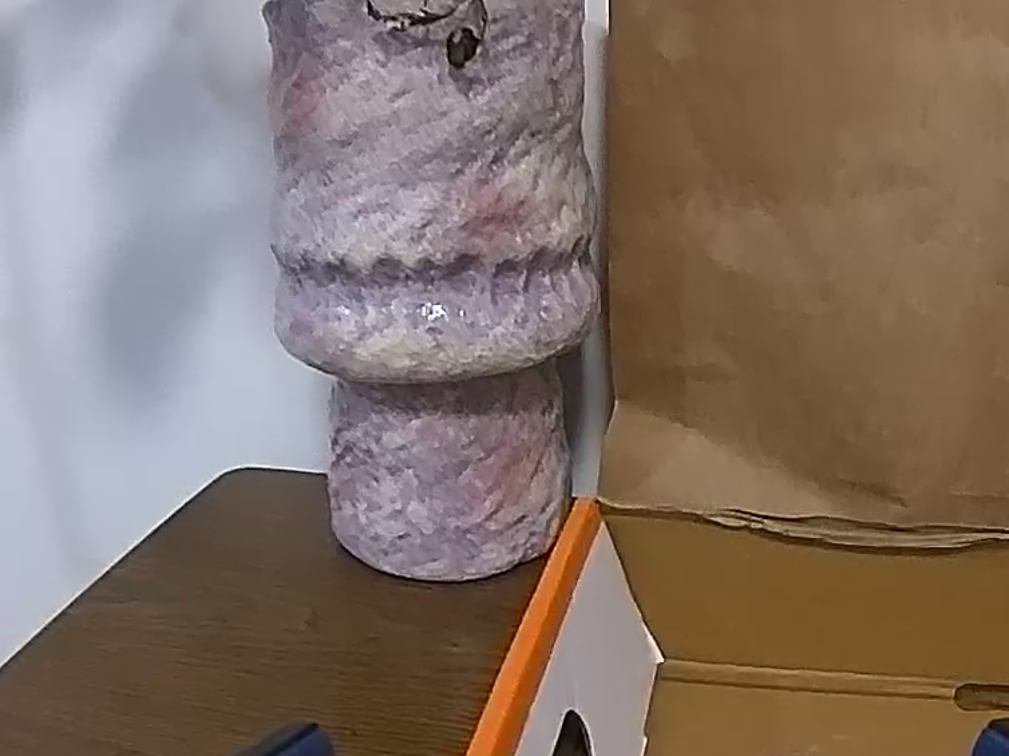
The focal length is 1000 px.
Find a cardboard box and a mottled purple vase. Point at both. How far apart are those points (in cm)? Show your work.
Cardboard box: pixel (679, 649), depth: about 35.1 cm
Mottled purple vase: pixel (434, 208), depth: about 33.2 cm
Offset across the image: about 17.6 cm
Depth offset = 35.1 - 33.2 = 1.9 cm
Distance = sqrt(offset across the image^2 + depth offset^2) = sqrt(17.6^2 + 1.9^2) = 17.7 cm
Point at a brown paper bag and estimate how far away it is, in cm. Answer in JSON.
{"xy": [858, 135], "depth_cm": 35.5}
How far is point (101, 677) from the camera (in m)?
0.339
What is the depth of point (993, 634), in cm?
33.5
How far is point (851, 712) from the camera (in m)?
0.338
